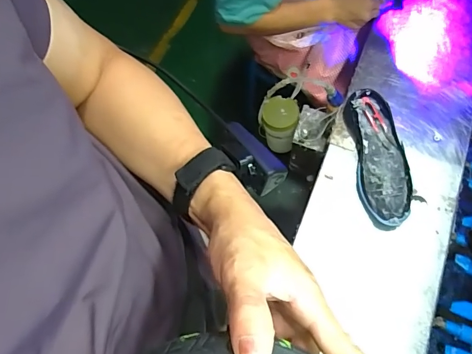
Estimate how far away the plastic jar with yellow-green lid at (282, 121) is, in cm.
82.1
